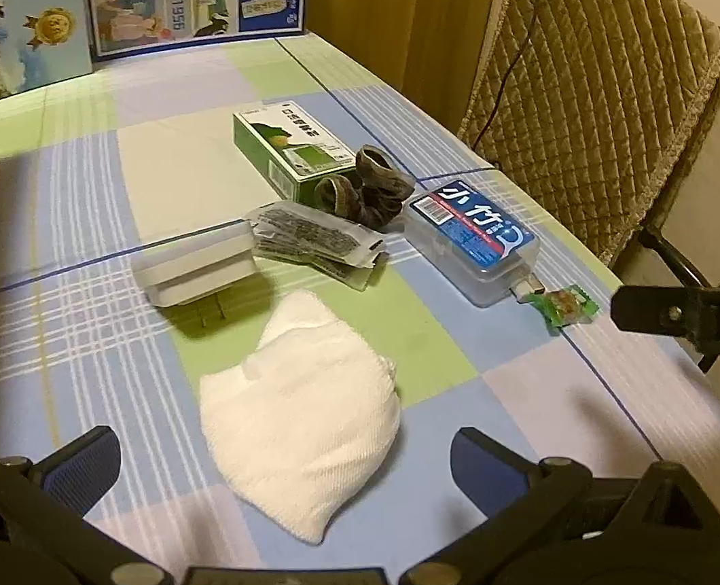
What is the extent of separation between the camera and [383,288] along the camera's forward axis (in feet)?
1.050

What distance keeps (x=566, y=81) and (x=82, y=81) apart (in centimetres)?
73.0

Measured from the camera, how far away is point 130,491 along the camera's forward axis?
20.3 cm

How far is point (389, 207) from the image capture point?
0.344 meters

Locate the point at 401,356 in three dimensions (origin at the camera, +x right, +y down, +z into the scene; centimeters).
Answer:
(2.3, 3.6, 28.4)

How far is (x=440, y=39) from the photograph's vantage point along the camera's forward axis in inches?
35.49

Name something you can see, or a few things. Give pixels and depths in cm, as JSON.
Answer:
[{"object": "folded white cloth", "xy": [295, 428], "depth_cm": 20.8}, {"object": "green-wrapped candy", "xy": [564, 304], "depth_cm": 31.6}, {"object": "green box", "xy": [290, 151], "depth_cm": 36.0}, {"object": "white box", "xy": [198, 271], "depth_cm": 24.7}, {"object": "blue label", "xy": [472, 240], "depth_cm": 31.1}]

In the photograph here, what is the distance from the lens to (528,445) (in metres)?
0.252

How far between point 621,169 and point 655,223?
12.9cm

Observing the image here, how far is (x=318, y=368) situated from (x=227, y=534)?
8.4 cm

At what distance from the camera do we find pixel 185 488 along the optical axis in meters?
0.209

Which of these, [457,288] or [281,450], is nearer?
[281,450]

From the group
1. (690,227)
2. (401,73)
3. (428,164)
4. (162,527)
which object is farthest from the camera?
(401,73)

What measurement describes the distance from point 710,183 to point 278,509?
2.646 feet

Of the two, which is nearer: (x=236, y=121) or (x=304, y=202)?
(x=304, y=202)

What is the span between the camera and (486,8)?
2.958 ft

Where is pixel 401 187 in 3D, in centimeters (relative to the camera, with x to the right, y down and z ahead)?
(2.8, -6.9, 32.8)

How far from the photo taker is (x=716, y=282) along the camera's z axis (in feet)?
2.281
